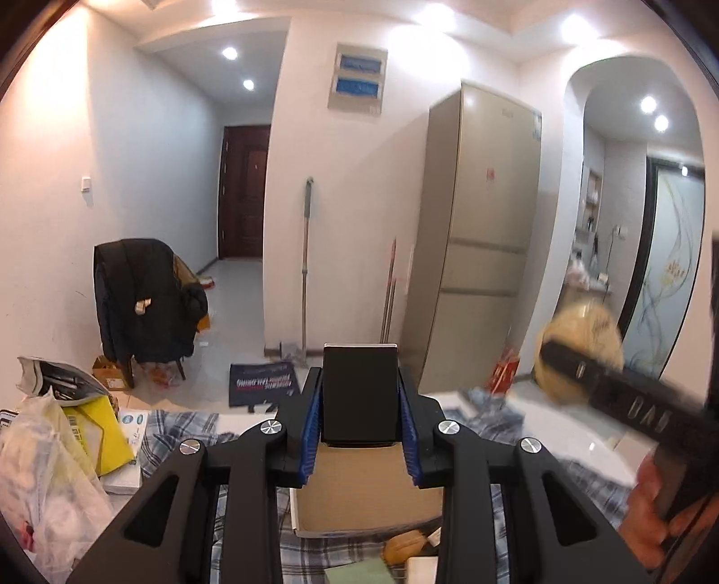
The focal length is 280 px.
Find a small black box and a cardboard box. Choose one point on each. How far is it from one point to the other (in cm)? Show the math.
Small black box: pixel (360, 396), depth ≈ 9.9 cm
Cardboard box: pixel (358, 491), depth ≈ 32.6 cm
Offset across the image ≈ 23.2 cm
Depth offset = 32.6 - 9.9 = 22.7 cm
Total distance = √(offset across the image² + depth offset²) = √(23.2² + 22.7²) = 32.5 cm
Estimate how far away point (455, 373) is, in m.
1.553
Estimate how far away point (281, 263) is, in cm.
163.8
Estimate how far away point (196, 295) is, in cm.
123.3
